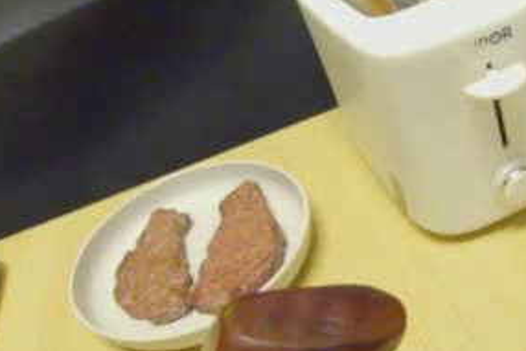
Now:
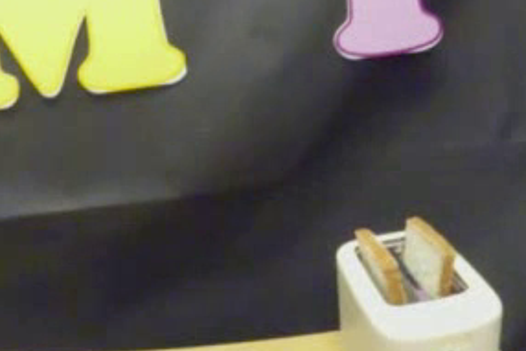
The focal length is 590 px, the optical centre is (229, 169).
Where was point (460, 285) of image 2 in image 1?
out of view
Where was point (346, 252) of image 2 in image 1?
out of view
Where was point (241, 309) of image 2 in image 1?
[225, 124]
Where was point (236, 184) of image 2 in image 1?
out of view
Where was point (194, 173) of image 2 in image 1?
out of view
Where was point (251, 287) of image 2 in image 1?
[226, 93]
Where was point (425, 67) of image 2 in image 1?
out of view
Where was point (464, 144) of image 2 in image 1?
out of view
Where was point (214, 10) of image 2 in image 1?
out of view
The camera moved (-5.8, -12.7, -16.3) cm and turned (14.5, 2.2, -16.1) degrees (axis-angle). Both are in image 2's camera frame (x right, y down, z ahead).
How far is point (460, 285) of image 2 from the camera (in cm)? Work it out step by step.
Match in image 1: out of view, so can't triangulate
Estimated depth ≈ 51.7 cm
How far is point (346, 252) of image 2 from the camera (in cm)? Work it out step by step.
Match in image 1: out of view, so can't triangulate
Estimated depth ≈ 63.5 cm
